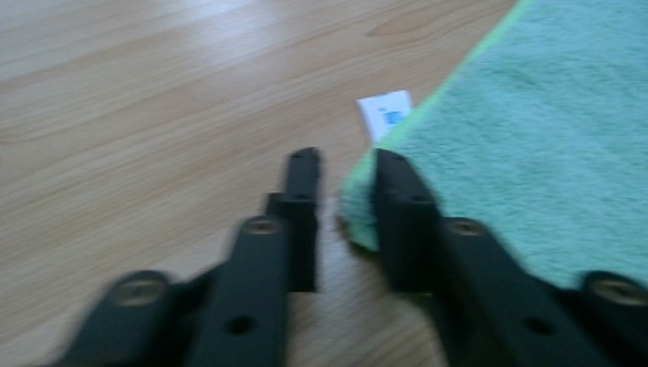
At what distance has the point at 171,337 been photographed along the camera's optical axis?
0.060 metres

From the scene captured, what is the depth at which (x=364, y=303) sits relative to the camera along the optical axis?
0.097 metres

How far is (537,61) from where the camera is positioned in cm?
14.5

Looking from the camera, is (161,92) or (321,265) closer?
(321,265)

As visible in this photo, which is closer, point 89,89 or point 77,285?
point 77,285

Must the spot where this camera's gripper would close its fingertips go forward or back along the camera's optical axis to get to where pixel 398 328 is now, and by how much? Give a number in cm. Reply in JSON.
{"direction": "back", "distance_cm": 1.8}

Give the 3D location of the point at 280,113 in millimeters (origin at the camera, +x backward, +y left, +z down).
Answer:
(-129, 16, -27)

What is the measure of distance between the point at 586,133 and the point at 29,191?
0.193 metres

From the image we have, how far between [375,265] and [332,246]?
0.015 m

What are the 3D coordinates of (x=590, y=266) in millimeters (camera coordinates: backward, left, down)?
(-93, -76, 24)

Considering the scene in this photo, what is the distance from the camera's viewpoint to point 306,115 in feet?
0.426

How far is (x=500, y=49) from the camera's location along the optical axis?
0.149 m

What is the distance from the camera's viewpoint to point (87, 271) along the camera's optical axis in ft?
0.320

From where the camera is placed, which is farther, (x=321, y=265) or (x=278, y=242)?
(x=321, y=265)

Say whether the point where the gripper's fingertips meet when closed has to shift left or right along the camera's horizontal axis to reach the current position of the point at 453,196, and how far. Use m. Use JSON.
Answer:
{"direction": "right", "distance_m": 0.029}

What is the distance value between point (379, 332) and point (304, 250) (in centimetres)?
3.6

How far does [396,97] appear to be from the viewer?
0.449 feet

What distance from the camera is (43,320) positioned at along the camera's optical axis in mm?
91

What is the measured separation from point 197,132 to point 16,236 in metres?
0.064

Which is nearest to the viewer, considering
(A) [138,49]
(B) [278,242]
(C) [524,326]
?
(C) [524,326]

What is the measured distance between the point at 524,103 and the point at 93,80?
170 mm

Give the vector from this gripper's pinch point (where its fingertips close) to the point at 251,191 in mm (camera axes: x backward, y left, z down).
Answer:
(0, 35, -4)

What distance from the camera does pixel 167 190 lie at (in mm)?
111

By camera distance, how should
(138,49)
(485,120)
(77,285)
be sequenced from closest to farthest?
(77,285) → (485,120) → (138,49)

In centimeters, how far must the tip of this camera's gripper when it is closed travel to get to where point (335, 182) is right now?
1.0

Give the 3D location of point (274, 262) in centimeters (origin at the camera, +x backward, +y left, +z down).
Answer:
(-6.4, 0.9, 1.5)

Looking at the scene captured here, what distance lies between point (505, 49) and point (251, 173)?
12.6 centimetres
